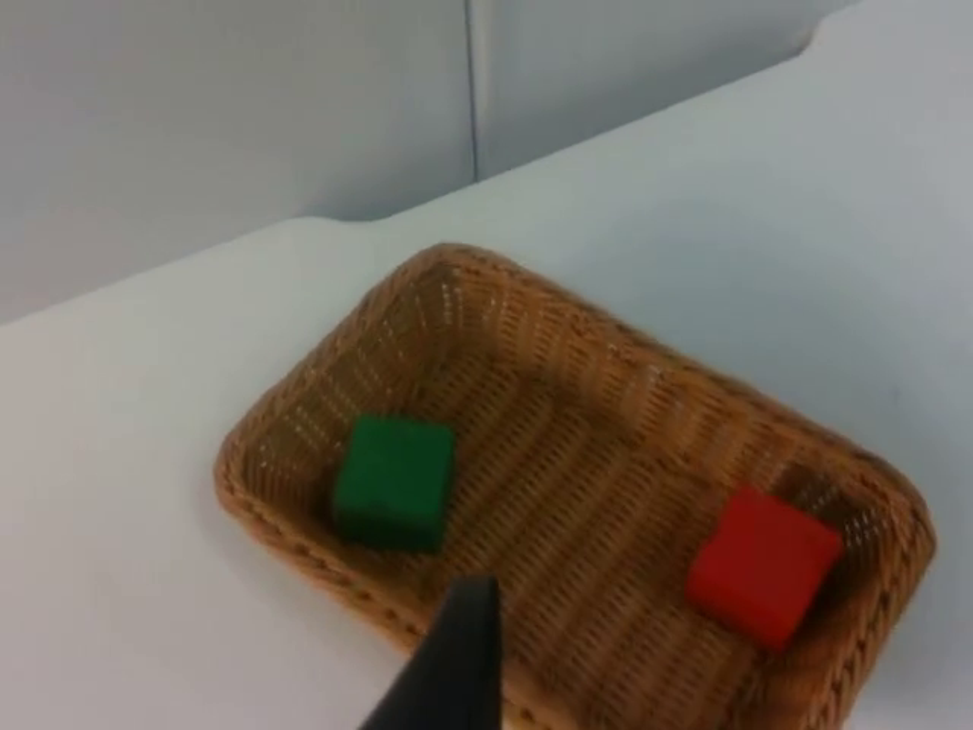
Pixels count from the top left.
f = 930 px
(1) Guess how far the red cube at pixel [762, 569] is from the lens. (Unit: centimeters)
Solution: About 40.3 centimeters
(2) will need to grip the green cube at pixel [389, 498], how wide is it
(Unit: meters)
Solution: About 0.051 meters
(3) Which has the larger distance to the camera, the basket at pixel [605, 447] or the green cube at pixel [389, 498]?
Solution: The basket
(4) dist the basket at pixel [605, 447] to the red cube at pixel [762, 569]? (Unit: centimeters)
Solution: About 11.8 centimeters
